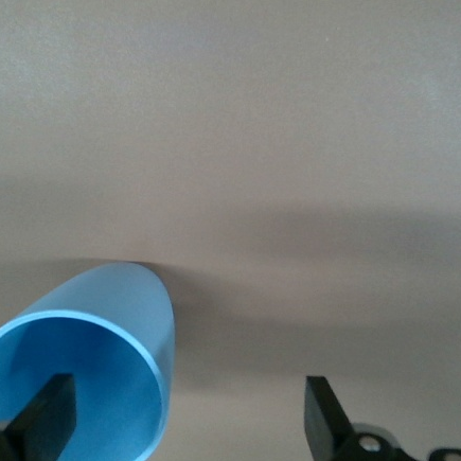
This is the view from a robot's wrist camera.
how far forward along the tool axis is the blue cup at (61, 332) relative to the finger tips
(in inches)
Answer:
About 2.5 in.
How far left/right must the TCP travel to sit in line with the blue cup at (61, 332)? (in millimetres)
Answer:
77 mm to the left.
